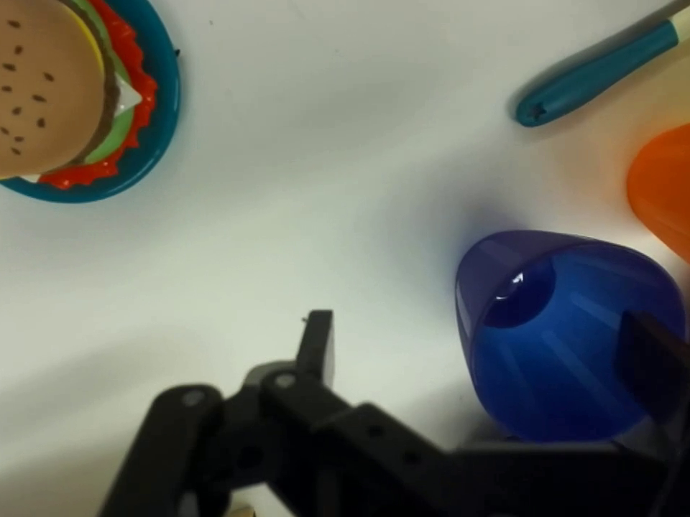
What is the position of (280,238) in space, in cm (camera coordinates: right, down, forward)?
(-3.0, -0.9, 24.7)

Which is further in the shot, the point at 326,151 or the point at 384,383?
the point at 384,383

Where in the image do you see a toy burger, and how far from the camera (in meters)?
(3,86), 0.156 meters

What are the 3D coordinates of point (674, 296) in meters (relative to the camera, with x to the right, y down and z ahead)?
(0.113, 0.013, 0.176)

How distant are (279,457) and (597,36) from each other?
0.217 metres

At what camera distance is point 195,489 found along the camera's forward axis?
0.088 metres

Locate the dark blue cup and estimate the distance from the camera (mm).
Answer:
(578, 359), 224 mm

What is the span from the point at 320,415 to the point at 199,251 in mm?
165

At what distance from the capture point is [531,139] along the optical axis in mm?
238

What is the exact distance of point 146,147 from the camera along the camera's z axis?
0.699ft

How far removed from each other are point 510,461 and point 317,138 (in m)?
0.173

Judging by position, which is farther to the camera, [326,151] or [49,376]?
[49,376]

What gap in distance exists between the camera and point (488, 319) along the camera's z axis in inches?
10.28

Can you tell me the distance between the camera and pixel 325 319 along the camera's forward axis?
146 millimetres

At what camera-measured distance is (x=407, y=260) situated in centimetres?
25.3

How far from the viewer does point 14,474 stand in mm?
279

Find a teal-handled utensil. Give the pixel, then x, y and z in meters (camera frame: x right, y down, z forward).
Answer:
(592,79), at (0.105, -0.076, 0.219)

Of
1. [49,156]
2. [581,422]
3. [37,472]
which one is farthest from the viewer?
[37,472]

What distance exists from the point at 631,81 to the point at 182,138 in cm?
20.0

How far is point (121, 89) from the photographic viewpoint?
187 millimetres
